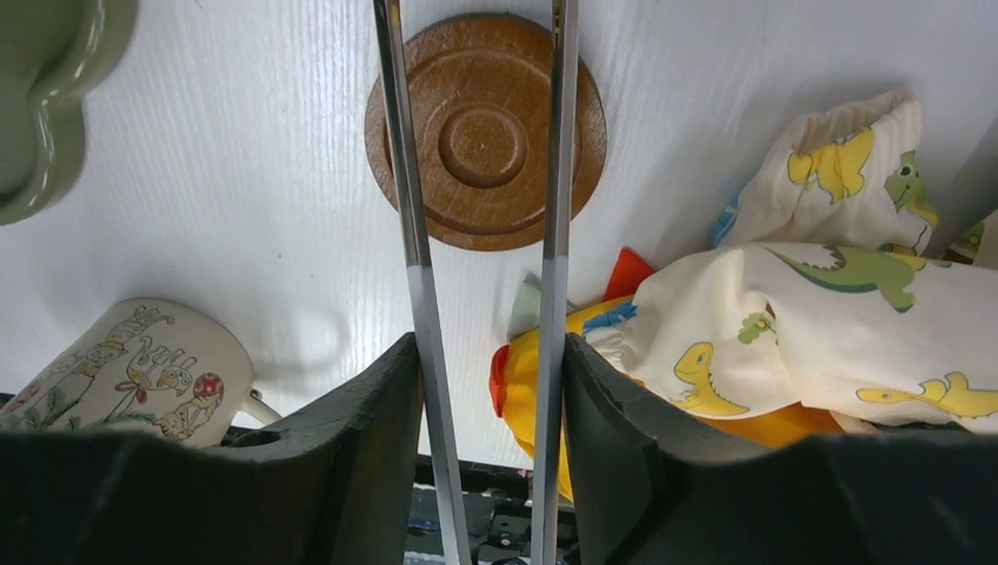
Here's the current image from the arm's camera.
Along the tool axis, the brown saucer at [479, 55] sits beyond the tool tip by 121 mm.
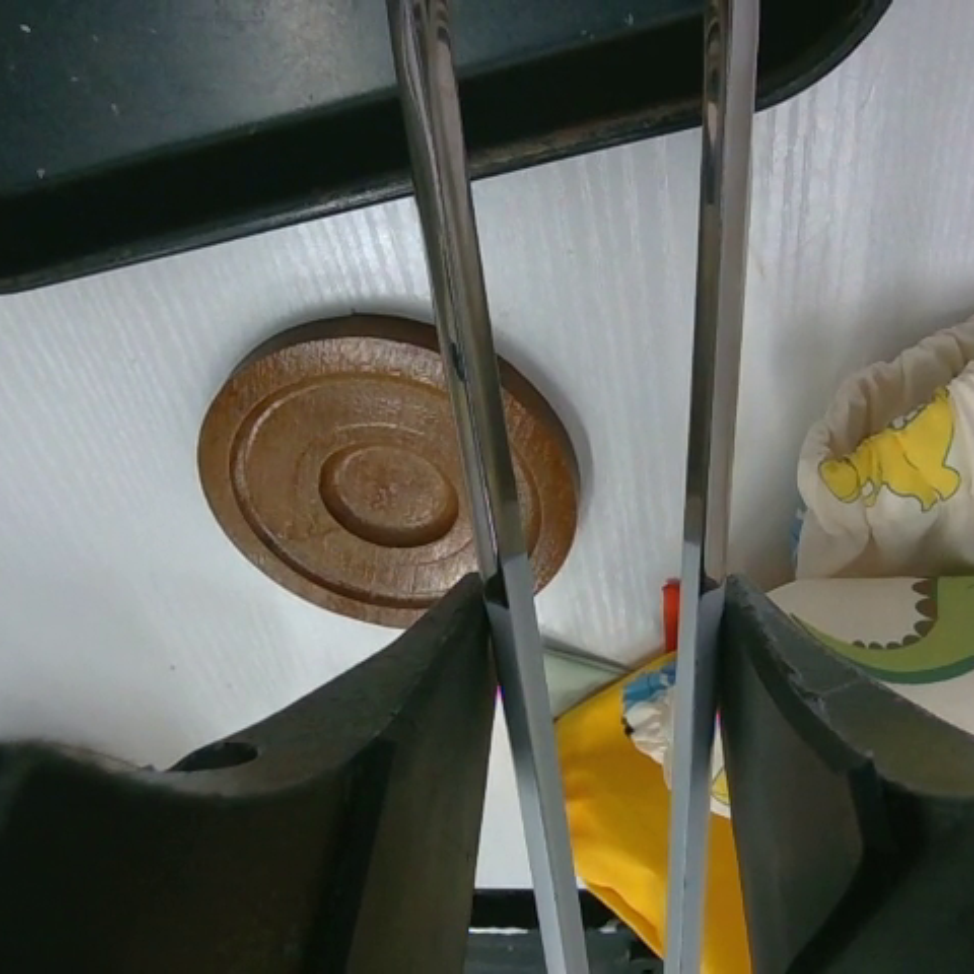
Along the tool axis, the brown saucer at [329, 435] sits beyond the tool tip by 83 mm.
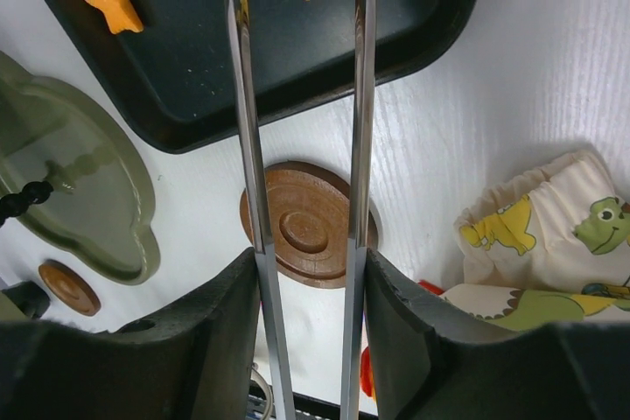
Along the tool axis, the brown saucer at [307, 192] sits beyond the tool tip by 91 mm.
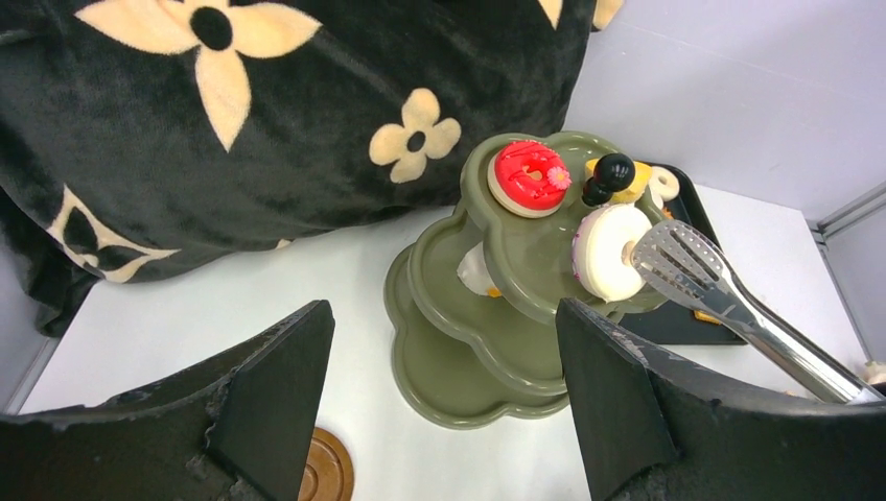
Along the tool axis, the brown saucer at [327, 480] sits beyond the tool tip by 28 mm.
